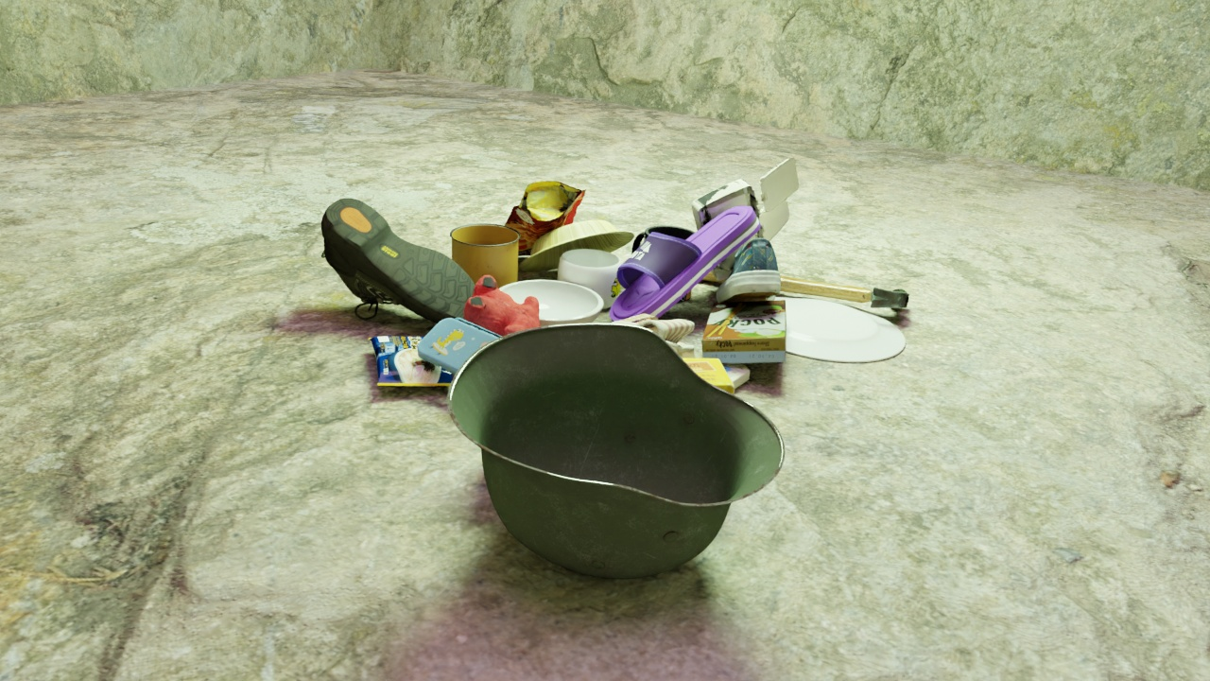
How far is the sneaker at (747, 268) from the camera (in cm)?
124.1
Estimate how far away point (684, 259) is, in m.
1.178
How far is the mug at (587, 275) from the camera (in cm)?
129.3
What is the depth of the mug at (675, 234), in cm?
134.7
